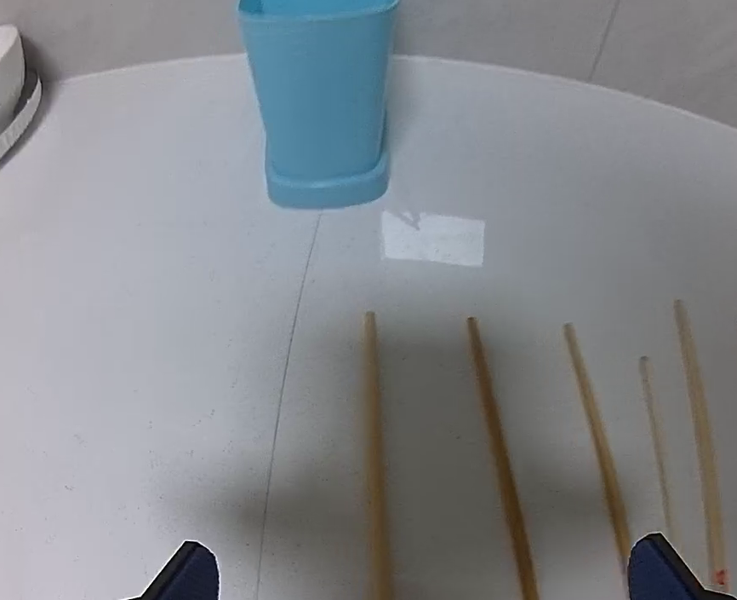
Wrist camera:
**Is the spot at (231, 131) less than 9 inches from the camera?**
Nope

**From where this photo was taken, how far away is the spot at (71, 172)?**
Approx. 14.3 inches

**From the camera's point of view, is the spot at (176, 157) more than 30 inches away?**
Nope

**I need to know which of the spot at (239, 175) and the spot at (154, 415) is farther from the camera.**
The spot at (239, 175)

**The spot at (37, 222) vs the spot at (18, 508): how much deeper into the scene is the first?**
Approx. 4.4 inches

**what's the real distance the spot at (37, 222) to the spot at (239, 175)**
Approx. 6.3 inches

**how far the spot at (176, 157) from the spot at (18, 508)**
Approx. 10.1 inches

